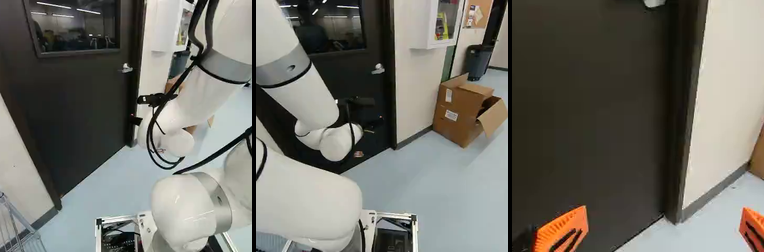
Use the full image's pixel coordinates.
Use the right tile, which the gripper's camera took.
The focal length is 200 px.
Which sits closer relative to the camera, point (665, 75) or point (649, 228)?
point (665, 75)

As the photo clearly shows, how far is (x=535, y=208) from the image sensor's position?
1.876 ft

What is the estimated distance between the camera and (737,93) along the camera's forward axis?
0.808 m

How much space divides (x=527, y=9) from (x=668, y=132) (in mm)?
519

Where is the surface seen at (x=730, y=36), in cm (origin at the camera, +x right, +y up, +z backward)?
(28.0, 26.7, -64.8)

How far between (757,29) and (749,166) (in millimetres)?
844

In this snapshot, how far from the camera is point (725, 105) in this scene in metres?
0.795

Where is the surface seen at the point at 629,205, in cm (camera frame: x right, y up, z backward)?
(-3.6, -32.9, -81.3)

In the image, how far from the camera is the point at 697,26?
557 mm

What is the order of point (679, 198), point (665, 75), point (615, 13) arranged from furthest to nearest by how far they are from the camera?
point (679, 198), point (665, 75), point (615, 13)

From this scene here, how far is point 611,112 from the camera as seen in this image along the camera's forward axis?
61.4 cm

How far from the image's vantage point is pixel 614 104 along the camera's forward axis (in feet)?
1.998

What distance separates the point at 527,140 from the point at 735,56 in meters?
0.671

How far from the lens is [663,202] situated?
3.167 ft

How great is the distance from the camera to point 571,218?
157 mm

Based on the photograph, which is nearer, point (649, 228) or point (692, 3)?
point (692, 3)

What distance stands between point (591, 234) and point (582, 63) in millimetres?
592

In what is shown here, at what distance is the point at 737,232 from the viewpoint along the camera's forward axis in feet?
2.891

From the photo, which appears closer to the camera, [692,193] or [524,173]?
[524,173]

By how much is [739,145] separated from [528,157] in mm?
956

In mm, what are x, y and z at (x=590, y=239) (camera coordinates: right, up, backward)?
(-186, -435, -740)

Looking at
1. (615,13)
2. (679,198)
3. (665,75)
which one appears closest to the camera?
(615,13)

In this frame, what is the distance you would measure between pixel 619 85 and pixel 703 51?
0.257 meters
